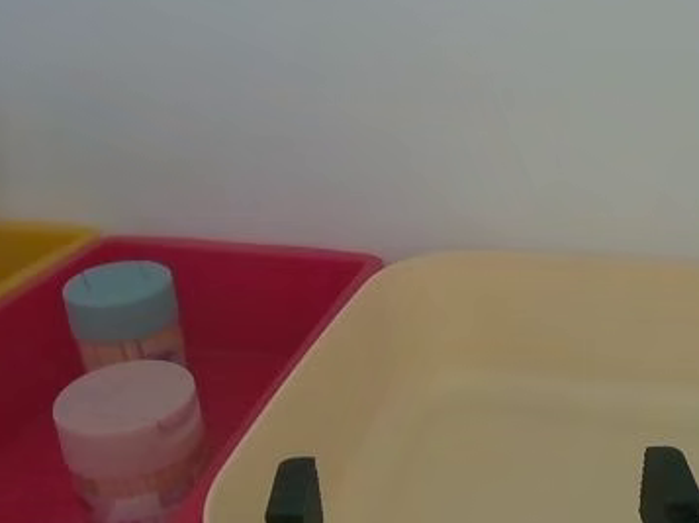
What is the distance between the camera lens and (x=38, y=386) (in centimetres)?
42.1

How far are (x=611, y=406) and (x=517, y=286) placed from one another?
0.081 meters

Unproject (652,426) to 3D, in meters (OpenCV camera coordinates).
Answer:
(0.154, 0.084, 0.372)

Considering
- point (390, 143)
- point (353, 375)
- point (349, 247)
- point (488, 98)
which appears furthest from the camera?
point (349, 247)

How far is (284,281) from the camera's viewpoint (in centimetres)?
44.2

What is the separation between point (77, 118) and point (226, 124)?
3.83 inches

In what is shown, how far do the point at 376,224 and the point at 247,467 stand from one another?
206 millimetres

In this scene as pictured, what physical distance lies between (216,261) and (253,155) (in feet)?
0.210

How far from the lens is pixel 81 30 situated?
0.457m

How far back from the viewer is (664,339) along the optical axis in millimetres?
381

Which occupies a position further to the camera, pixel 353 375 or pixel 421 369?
pixel 421 369

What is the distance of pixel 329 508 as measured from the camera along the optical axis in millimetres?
335

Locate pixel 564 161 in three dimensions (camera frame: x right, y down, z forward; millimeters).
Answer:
(109, -51, 383)

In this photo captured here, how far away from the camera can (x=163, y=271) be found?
38.8 centimetres

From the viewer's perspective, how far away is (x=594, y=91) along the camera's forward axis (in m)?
0.362

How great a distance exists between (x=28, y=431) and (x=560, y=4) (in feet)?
1.099

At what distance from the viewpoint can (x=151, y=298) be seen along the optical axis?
1.212 feet

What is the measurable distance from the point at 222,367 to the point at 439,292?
0.135m

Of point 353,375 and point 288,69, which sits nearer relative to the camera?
point 353,375

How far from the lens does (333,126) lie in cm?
42.7

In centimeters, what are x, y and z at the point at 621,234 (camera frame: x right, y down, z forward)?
(14.1, -1.4, 38.6)

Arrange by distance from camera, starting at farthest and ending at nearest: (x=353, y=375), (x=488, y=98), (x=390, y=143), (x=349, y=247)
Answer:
(x=349, y=247)
(x=390, y=143)
(x=488, y=98)
(x=353, y=375)
